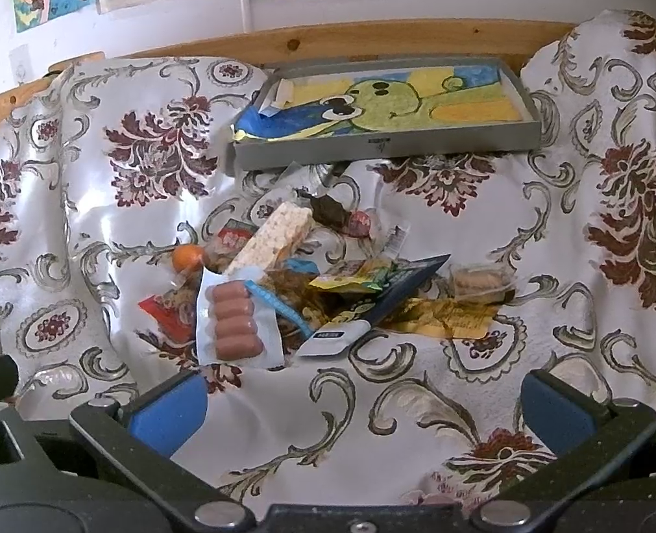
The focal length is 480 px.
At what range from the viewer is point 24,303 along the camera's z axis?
0.40 metres

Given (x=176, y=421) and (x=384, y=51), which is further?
(x=384, y=51)

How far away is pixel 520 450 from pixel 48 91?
2.532 feet

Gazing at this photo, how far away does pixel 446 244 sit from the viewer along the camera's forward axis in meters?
0.46

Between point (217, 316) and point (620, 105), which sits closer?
point (217, 316)

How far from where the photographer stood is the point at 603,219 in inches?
14.68

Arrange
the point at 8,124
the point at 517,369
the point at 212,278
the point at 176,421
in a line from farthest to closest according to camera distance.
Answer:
the point at 8,124
the point at 212,278
the point at 517,369
the point at 176,421

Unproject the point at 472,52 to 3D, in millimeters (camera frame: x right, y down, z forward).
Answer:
(216, -326, 668)

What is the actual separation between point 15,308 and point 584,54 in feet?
2.32

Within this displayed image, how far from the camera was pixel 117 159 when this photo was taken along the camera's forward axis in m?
0.53

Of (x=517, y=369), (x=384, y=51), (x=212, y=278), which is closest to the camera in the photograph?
(x=517, y=369)

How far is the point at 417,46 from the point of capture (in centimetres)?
68.1

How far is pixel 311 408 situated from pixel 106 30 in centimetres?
84.7

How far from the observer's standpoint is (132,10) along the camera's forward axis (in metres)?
0.77

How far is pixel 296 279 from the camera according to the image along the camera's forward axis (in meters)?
0.39

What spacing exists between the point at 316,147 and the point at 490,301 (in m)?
0.27

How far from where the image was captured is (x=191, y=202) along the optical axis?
21.52 inches

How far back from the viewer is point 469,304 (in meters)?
0.37

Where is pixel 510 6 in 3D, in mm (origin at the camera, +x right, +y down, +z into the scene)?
(294, -428, 674)

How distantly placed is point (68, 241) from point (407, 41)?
552mm

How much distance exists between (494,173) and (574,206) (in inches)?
3.75

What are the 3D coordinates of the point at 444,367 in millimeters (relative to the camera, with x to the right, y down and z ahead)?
(75, 66, 303)

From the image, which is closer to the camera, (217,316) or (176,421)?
(176,421)
